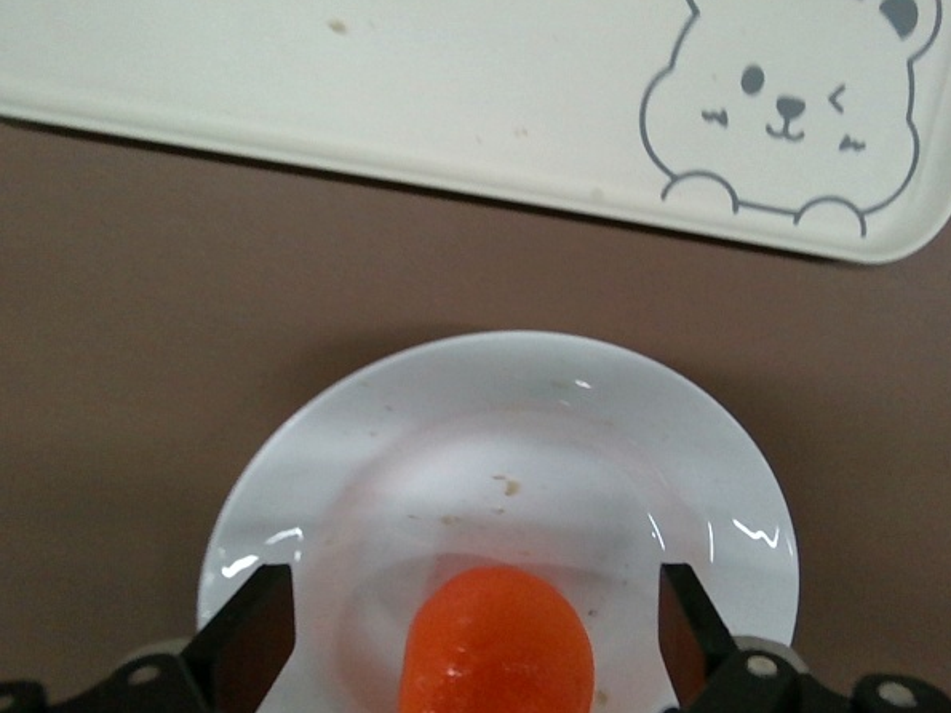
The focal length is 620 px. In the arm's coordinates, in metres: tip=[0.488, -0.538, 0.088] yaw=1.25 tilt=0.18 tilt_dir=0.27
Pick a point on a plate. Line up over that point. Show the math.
Plate: pixel (560, 456)
Where the gripper would land: (469, 456)
Gap right in the image ≈ 0.035 m
Gap up in the image ≈ -0.002 m
Image right, in the arm's axes = (cos(yaw), sin(yaw)) = (cos(1.25), sin(1.25)) = (0.315, 0.949)
Image up, in the arm's axes = (-sin(yaw), cos(yaw)) = (-0.949, 0.315)
Move = gap right · image right + gap up · image up = 0.035 · (0.315, 0.949) + (-0.002) · (-0.949, 0.315) = (0.013, 0.033) m
Target = tip + move = (0.488, -0.538) + (0.013, 0.033) = (0.501, -0.505) m
Length of the move = √(0.013² + 0.033²) = 0.035 m
Lined up before the move (within 0.02 m)? 0.035 ≥ 0.02, so no
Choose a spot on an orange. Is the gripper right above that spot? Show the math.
Orange: pixel (499, 646)
Where the gripper would land: (469, 456)
Gap right in the image ≈ 0.007 m
Gap up in the image ≈ -0.039 m
Image right, in the arm's axes = (cos(yaw), sin(yaw)) = (cos(1.25), sin(1.25)) = (0.315, 0.949)
Image up, in the arm's axes = (-sin(yaw), cos(yaw)) = (-0.949, 0.315)
Move = gap right · image right + gap up · image up = 0.007 · (0.315, 0.949) + (-0.039) · (-0.949, 0.315) = (0.039, -0.006) m
Target = tip + move = (0.488, -0.538) + (0.039, -0.006) = (0.527, -0.544) m
Length of the move = √(0.039² + (-0.006)²) = 0.039 m
Lined up (within 0.02 m)? 0.039 ≥ 0.02, so no
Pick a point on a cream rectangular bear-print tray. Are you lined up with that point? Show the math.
Cream rectangular bear-print tray: pixel (779, 99)
Where the gripper would land: (469, 456)
Gap right in the image ≈ 0.123 m
Gap up in the image ≈ 0.133 m
Image right, in the arm's axes = (cos(yaw), sin(yaw)) = (cos(1.25), sin(1.25)) = (0.315, 0.949)
Image up, in the arm's axes = (-sin(yaw), cos(yaw)) = (-0.949, 0.315)
Move = gap right · image right + gap up · image up = 0.123 · (0.315, 0.949) + 0.133 · (-0.949, 0.315) = (-0.087, 0.159) m
Target = tip + move = (0.488, -0.538) + (-0.087, 0.159) = (0.401, -0.379) m
Length of the move = √((-0.087)² + 0.159²) = 0.181 m
Lined up (within 0.02 m)? 0.181 ≥ 0.02, so no
